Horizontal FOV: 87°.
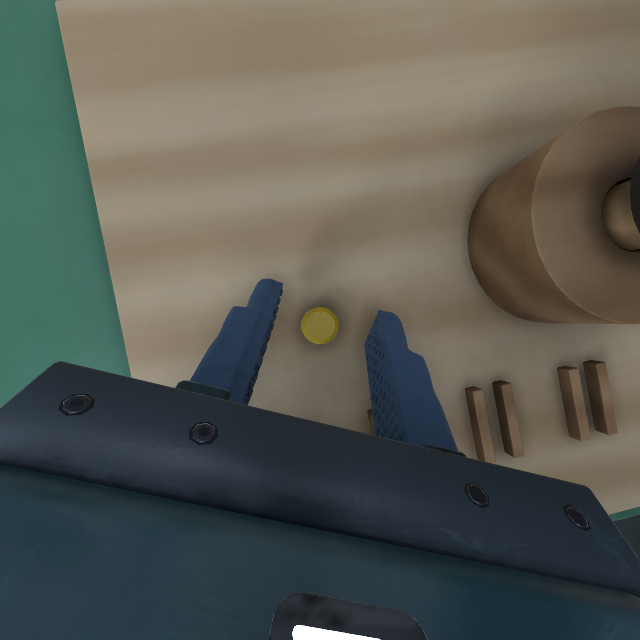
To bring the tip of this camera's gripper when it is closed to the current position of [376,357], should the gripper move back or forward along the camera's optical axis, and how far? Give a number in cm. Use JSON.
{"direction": "back", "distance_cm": 1.9}

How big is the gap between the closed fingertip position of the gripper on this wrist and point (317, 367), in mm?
37

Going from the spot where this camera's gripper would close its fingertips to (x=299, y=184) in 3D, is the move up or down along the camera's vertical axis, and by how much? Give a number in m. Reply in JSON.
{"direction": "up", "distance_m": 0.068}

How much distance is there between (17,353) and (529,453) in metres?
0.284

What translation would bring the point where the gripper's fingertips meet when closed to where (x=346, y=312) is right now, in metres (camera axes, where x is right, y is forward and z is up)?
(0.011, 0.026, 0.002)

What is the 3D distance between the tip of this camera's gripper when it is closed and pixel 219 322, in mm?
57

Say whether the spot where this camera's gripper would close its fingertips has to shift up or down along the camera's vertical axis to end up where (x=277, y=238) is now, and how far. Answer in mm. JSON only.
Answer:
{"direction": "up", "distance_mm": 40}

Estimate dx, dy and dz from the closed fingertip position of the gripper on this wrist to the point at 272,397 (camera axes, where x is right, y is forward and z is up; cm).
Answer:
(-2.7, 2.2, -4.3)

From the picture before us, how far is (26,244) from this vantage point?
0.592 ft

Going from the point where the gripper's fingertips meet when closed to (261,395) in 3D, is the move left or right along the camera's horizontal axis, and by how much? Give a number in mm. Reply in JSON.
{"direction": "left", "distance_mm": 33}

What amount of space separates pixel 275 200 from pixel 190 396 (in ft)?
0.444

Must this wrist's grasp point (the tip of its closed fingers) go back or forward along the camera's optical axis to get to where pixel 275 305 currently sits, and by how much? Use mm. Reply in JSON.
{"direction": "back", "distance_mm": 25}

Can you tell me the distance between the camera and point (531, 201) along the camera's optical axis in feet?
0.445

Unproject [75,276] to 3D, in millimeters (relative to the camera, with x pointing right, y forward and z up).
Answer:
(-132, 183, 24)

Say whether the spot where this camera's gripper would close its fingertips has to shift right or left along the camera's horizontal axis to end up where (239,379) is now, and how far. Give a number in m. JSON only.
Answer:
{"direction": "left", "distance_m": 0.024}

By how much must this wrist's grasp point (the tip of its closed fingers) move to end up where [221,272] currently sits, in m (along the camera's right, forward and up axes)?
(-0.053, 0.020, 0.022)

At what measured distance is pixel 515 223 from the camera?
0.145 metres

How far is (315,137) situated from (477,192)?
93mm

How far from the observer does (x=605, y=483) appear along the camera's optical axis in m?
0.192

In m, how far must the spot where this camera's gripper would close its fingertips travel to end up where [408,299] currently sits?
0.054
